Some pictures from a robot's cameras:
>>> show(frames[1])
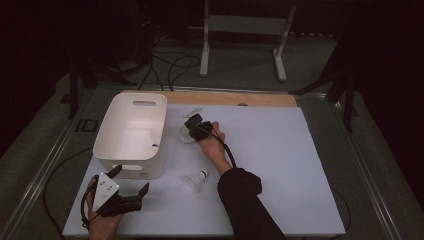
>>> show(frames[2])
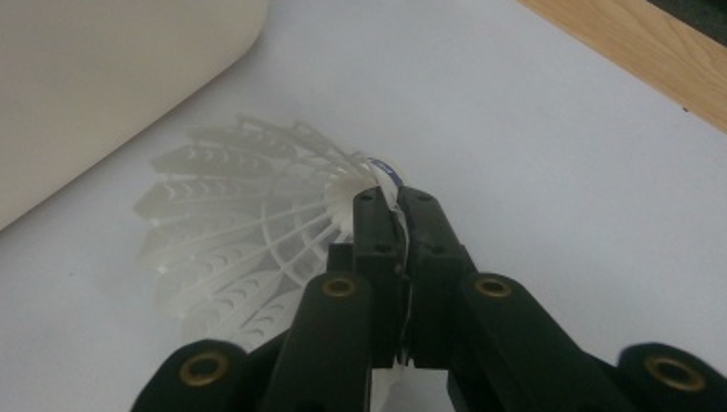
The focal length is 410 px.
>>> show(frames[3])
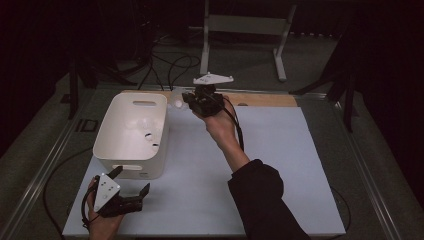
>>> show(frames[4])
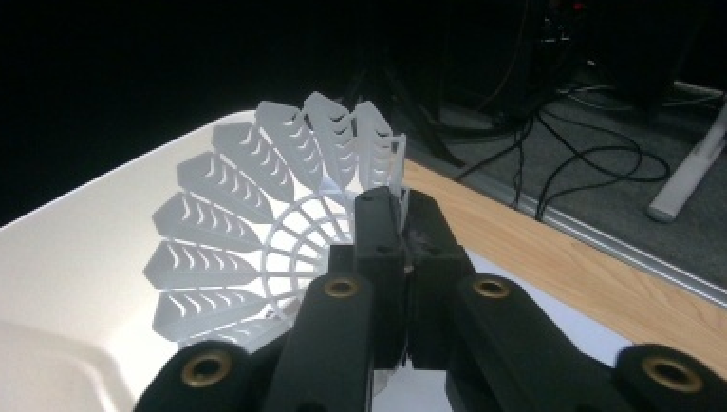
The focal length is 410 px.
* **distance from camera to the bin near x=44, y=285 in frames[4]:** 11.4 in
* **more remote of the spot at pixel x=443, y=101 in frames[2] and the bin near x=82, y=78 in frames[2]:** the spot at pixel x=443, y=101 in frames[2]
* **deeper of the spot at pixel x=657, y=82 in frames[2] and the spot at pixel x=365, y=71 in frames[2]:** the spot at pixel x=657, y=82 in frames[2]
